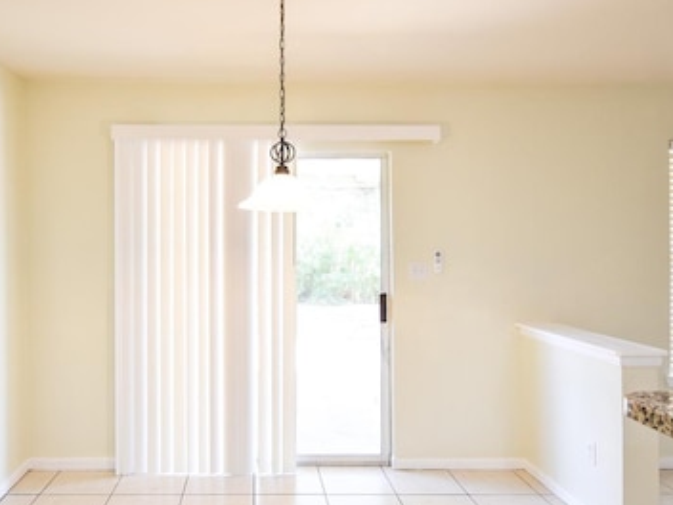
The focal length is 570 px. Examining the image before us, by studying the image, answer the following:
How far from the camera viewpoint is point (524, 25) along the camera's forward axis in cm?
286

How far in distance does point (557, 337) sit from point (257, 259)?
70.8 inches

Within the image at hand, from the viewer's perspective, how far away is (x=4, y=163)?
307cm

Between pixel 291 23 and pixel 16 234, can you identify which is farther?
pixel 16 234

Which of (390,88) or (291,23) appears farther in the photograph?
(390,88)

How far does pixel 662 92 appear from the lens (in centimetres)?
405

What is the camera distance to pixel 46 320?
11.2ft

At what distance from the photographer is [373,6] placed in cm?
254

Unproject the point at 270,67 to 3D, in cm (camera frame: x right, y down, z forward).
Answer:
(-40, -109, 331)

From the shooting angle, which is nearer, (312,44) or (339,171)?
(312,44)

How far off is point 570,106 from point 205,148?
7.85ft

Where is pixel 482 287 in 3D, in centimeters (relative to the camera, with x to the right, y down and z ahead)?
(92, 23, 388)

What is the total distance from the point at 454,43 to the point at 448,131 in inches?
33.2

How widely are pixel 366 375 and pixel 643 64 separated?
2.47 metres

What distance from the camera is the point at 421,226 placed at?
150 inches

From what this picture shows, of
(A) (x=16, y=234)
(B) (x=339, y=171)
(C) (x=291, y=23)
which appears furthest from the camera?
(B) (x=339, y=171)

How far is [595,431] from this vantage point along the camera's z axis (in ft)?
10.2

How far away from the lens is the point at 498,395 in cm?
388

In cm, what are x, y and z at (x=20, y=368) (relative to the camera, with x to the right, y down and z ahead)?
(-198, 72, 328)

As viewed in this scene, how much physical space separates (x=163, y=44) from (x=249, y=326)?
1.73 metres

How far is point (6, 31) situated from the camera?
258 cm

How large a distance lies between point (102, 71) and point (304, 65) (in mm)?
1227

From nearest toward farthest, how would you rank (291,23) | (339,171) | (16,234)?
(291,23), (16,234), (339,171)
